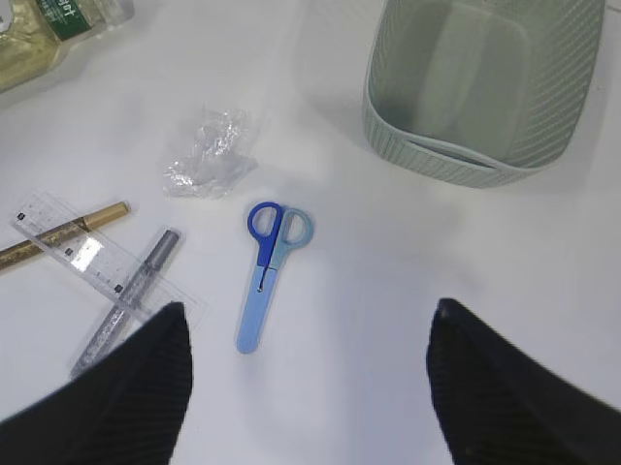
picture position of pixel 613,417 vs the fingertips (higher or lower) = lower
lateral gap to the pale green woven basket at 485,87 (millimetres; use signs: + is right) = 169
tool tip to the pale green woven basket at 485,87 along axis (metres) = 0.34
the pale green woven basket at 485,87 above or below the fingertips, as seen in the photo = above
